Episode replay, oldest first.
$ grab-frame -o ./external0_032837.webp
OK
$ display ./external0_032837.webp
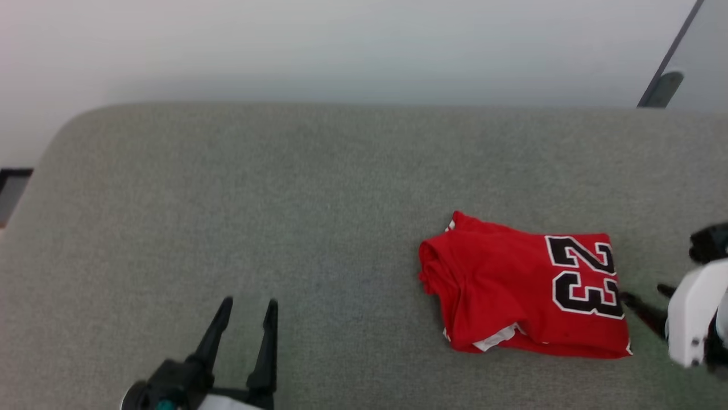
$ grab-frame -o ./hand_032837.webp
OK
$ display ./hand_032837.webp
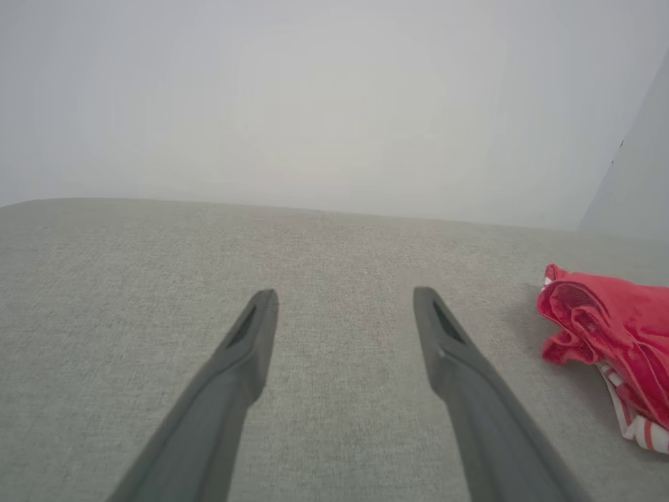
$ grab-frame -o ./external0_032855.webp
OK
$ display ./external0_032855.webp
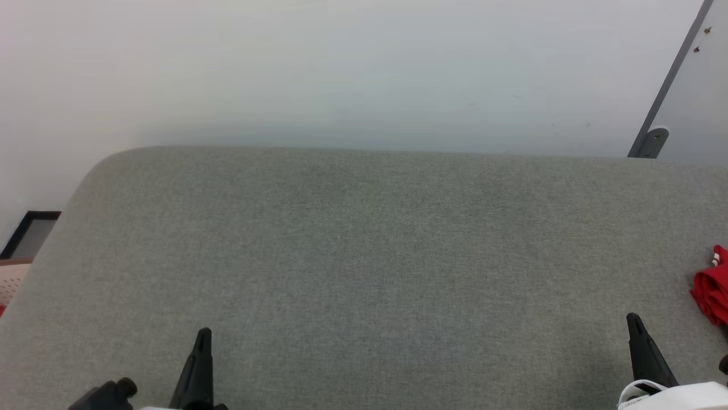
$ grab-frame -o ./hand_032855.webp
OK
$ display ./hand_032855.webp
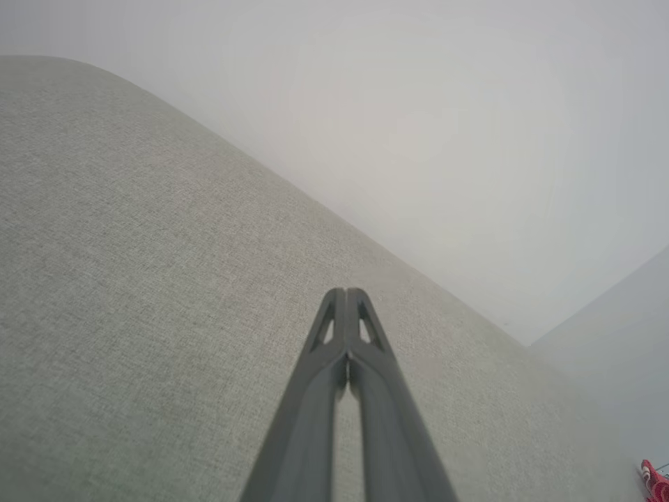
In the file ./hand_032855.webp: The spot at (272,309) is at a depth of 11 in.
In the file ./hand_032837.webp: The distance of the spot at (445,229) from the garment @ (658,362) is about 9 in.
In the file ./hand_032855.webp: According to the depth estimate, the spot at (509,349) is 17 in from the camera.
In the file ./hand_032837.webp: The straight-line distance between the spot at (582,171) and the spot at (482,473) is 31 in.
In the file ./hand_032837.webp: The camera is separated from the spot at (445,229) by 16 in.
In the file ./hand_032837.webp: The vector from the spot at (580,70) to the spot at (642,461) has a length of 24 in.
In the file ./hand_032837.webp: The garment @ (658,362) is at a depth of 8 in.
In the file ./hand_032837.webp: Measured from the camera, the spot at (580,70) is 21 in away.
